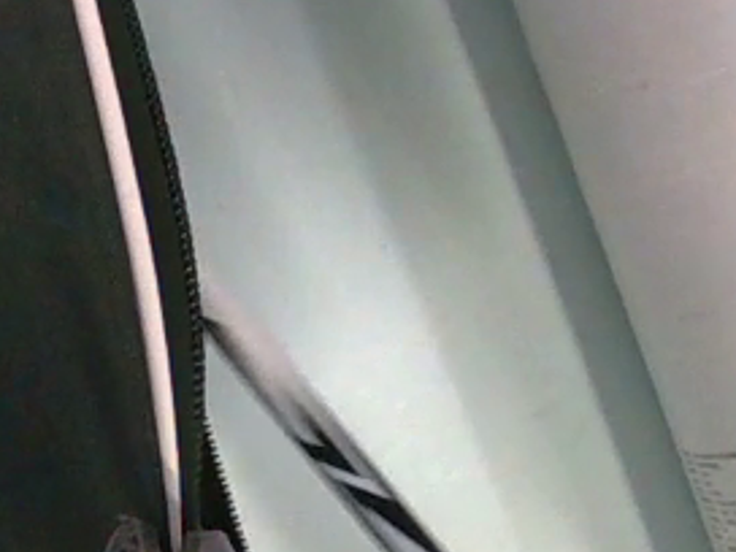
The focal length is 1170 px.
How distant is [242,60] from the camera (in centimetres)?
27.6

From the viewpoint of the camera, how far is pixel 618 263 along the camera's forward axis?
0.291 m

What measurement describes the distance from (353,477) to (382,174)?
73mm

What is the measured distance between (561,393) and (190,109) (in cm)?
11.7

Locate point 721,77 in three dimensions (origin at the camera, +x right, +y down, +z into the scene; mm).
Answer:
(72, -40, 262)

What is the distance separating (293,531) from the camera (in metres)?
0.265

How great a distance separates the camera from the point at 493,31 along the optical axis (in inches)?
12.14

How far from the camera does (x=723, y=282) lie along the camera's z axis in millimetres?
268

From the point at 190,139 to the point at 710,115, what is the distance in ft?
0.366

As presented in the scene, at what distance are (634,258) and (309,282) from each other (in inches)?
2.95

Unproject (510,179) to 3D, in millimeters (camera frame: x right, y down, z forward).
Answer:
(34, -23, 304)

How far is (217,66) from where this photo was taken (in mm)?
273

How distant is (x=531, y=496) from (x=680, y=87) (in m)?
0.102

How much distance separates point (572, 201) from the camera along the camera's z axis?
0.312 meters

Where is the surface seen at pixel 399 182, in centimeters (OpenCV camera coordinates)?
(0.6, -2.2, 29.0)

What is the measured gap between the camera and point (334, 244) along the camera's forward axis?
28.0cm

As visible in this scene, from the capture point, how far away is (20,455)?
22.3 cm
